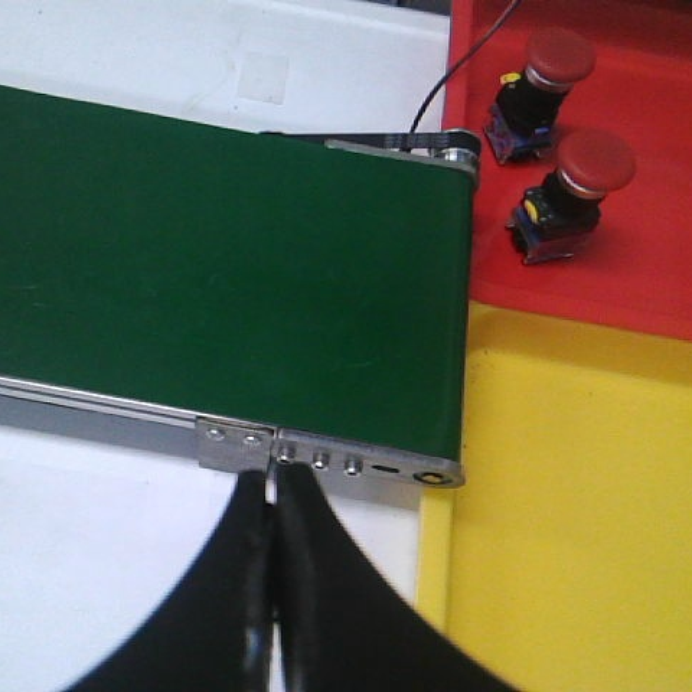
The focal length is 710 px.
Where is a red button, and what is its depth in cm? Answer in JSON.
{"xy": [560, 56], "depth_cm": 38.6}
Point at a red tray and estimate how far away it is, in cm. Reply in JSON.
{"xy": [653, 273], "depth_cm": 41.7}
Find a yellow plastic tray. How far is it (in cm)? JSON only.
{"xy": [580, 573], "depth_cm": 34.0}
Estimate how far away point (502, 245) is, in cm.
41.9
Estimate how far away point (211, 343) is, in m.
0.304
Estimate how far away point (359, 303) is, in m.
0.318
